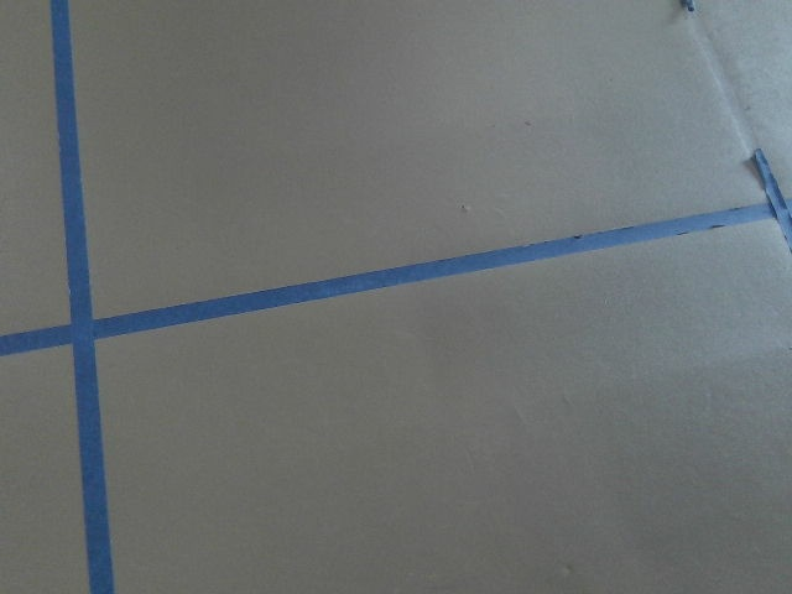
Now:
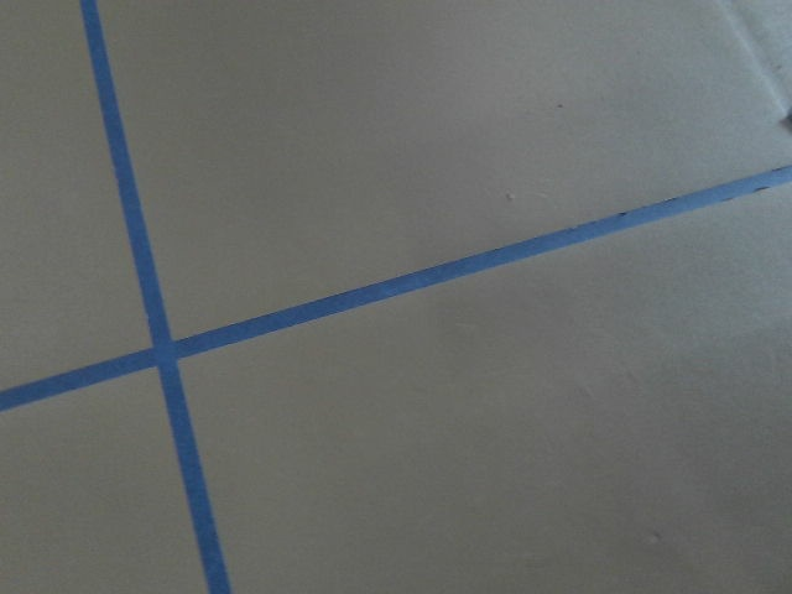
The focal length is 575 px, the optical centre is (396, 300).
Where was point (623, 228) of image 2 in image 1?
[574, 251]
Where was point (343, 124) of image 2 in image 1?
[302, 114]
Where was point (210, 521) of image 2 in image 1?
[109, 512]
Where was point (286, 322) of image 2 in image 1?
[216, 311]
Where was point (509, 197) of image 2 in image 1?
[463, 208]
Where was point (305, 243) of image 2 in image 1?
[247, 231]
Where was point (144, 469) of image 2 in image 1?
[45, 451]
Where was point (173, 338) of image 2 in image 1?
[94, 316]
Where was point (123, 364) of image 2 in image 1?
[37, 338]
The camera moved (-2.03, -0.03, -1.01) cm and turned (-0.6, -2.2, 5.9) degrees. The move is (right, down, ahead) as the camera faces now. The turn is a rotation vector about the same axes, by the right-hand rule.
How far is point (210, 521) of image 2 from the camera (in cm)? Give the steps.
Same point in image 1: (109, 512)
Lens distortion: small
With the camera's turn undone = (109, 512) rotated by (0.6, 2.2, -5.9) degrees = (159, 528)
Shift in x = 159 - 210 = -51 px
Pixels from centre = 159 - 396 = -237 px
Depth = (focal length * move right - pixels from centre * move ahead) / shift = (575 * (-2.03) - (-237) * (-1.01)) / (-51) = (-1167.25 - 239.37) / (-51) = -1406.62 / (-51) = 27.6 cm
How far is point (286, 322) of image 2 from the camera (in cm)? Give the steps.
Same point in image 1: (216, 311)
Lens distortion: small
With the camera's turn undone = (216, 311) rotated by (0.6, 2.2, -5.9) degrees = (242, 322)
Shift in x = 242 - 286 = -44 px
Pixels from centre = 242 - 396 = -154 px
Depth = (focal length * move right - pixels from centre * move ahead) / shift = (575 * (-2.03) - (-154) * (-1.01)) / (-44) = (-1167.25 - 155.54) / (-44) = -1322.79 / (-44) = 30.1 cm
